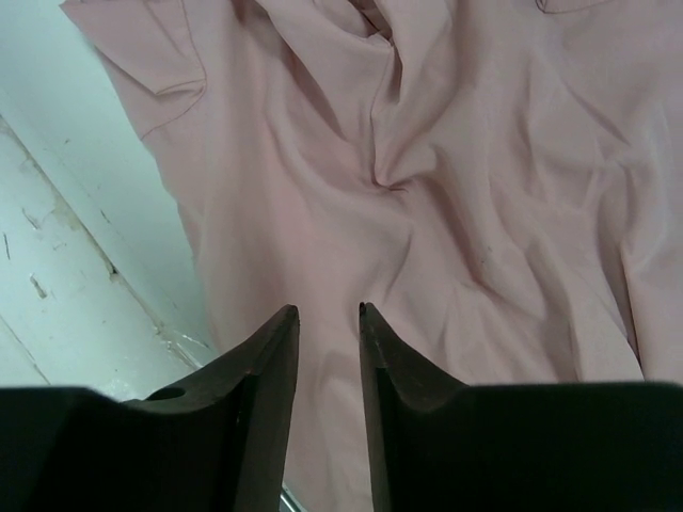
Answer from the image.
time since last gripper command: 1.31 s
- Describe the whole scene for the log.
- A wrist-camera view shows two dark gripper fingers at the bottom, over a wrinkled dusty-pink cloth. The cloth covers most of the view and has visible seams and folds. On the left is a pale, scuffed surface with dark lines and marks.
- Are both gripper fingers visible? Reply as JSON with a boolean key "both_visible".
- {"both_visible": true}
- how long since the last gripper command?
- 1.31 s
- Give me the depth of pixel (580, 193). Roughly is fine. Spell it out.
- Twenty-five centimetres.
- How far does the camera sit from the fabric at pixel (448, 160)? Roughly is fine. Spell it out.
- Twenty-three centimetres.
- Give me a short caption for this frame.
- Gripper above rumpled pink cloth
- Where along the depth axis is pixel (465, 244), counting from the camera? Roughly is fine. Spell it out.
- Twenty-four centimetres.
